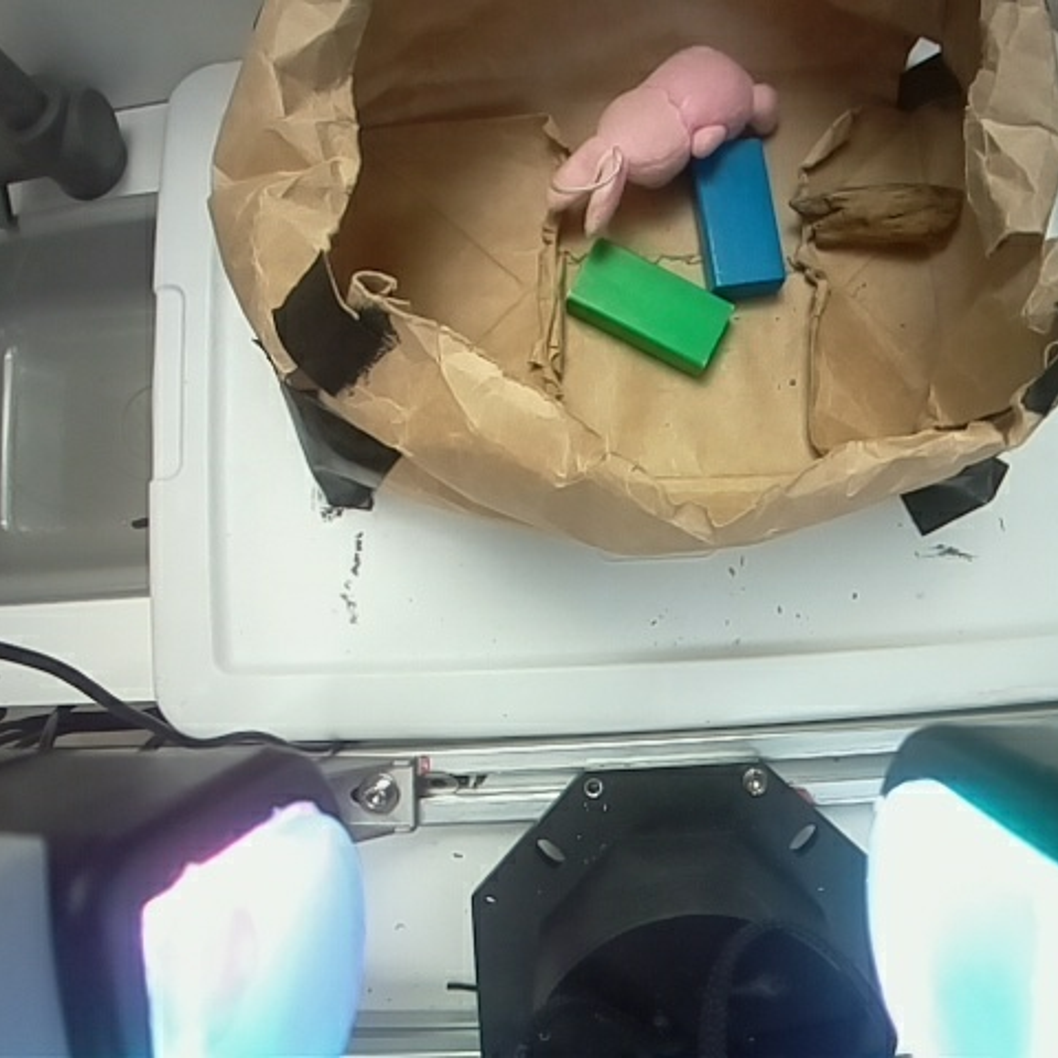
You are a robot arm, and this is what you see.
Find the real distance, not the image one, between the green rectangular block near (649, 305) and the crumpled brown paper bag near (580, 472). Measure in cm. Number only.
14.2

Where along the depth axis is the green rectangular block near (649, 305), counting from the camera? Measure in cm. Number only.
28.4

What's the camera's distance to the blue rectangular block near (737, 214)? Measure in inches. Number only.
11.2

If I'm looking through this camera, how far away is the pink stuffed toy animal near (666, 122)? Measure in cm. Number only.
26.5

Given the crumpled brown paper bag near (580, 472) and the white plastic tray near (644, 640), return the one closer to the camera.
crumpled brown paper bag

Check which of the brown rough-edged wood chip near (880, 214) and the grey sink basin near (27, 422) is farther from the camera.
grey sink basin

